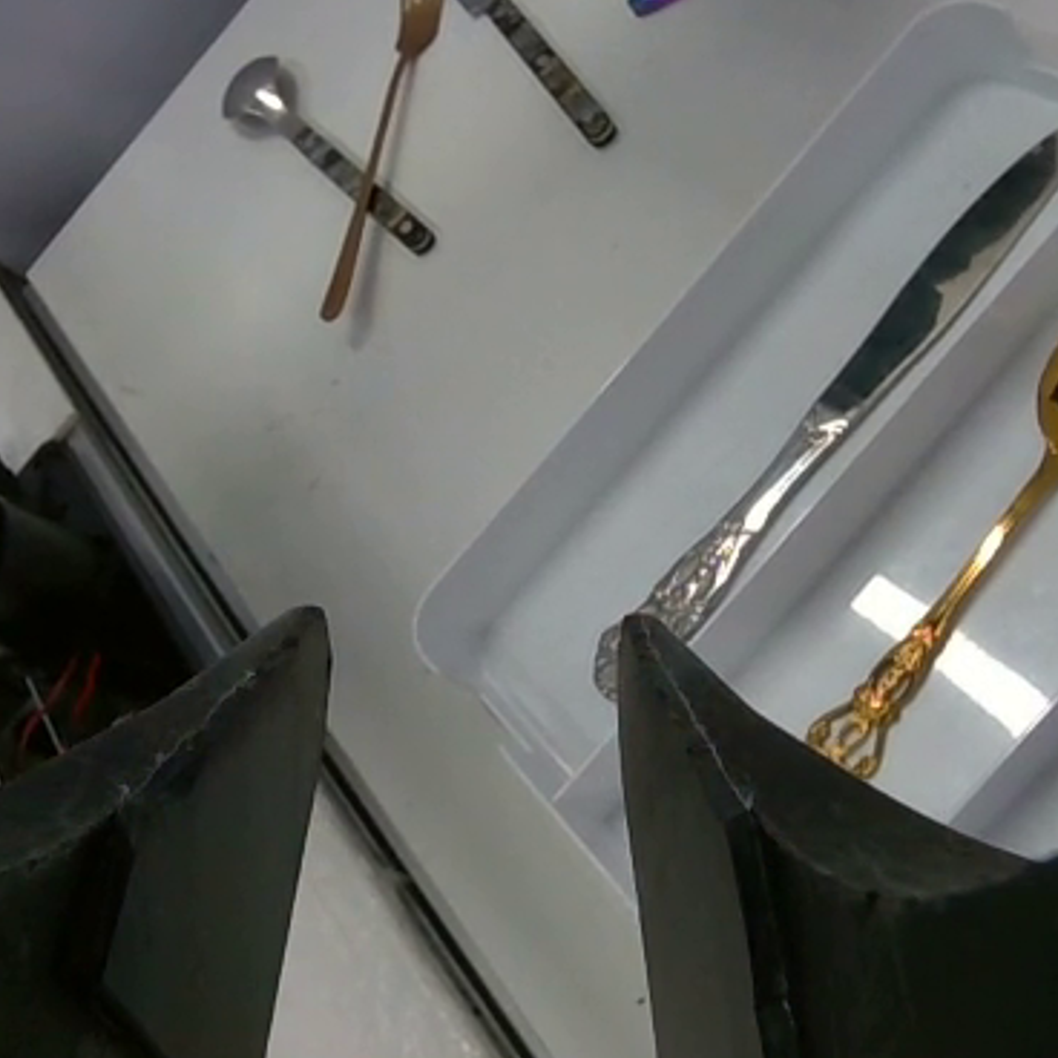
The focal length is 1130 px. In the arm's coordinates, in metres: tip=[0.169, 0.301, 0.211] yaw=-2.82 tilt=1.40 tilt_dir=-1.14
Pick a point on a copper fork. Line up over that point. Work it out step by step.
Copper fork: pixel (383, 130)
Where the gripper would land: (885, 866)
Offset right in the image ≈ -0.174 m
Offset up in the image ≈ 0.341 m
Image right, in the arm's axes = (cos(yaw), sin(yaw)) = (cos(-2.82), sin(-2.82)) = (-0.949, -0.316)
Image up, in the arm's axes = (-sin(yaw), cos(yaw)) = (0.316, -0.949)
Move = offset right × image right + offset up × image up = -0.174 × (-0.949, -0.316) + 0.341 × (0.316, -0.949) = (0.273, -0.269) m
Goal = tip + move = (0.169, 0.301) + (0.273, -0.269) = (0.442, 0.032) m
Length of the move = √(0.273² + (-0.269)²) = 0.383 m
Lined up already (within 0.02 m)? 0.383 ≥ 0.02, so no
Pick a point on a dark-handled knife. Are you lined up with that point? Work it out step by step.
Dark-handled knife: pixel (516, 33)
Where the gripper would land: (885, 866)
Offset right in the image ≈ -0.100 m
Offset up in the image ≈ 0.356 m
Image right, in the arm's axes = (cos(yaw), sin(yaw)) = (cos(-2.82), sin(-2.82)) = (-0.949, -0.316)
Image up, in the arm's axes = (-sin(yaw), cos(yaw)) = (0.316, -0.949)
Move = offset right × image right + offset up × image up = -0.100 × (-0.949, -0.316) + 0.356 × (0.316, -0.949) = (0.207, -0.306) m
Goal = tip + move = (0.169, 0.301) + (0.207, -0.306) = (0.376, -0.005) m
Length of the move = √(0.207² + (-0.306)²) = 0.369 m
Lined up (within 0.02 m)? 0.369 ≥ 0.02, so no
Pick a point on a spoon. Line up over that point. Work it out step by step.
Spoon: pixel (317, 139)
Where the gripper would land: (885, 866)
Offset right in the image ≈ -0.210 m
Offset up in the image ≈ 0.350 m
Image right, in the arm's axes = (cos(yaw), sin(yaw)) = (cos(-2.82), sin(-2.82)) = (-0.949, -0.316)
Image up, in the arm's axes = (-sin(yaw), cos(yaw)) = (0.316, -0.949)
Move = offset right × image right + offset up × image up = -0.210 × (-0.949, -0.316) + 0.350 × (0.316, -0.949) = (0.310, -0.266) m
Goal = tip + move = (0.169, 0.301) + (0.310, -0.266) = (0.479, 0.035) m
Length of the move = √(0.310² + (-0.266)²) = 0.408 m
Lined up already (within 0.02 m)? 0.408 ≥ 0.02, so no
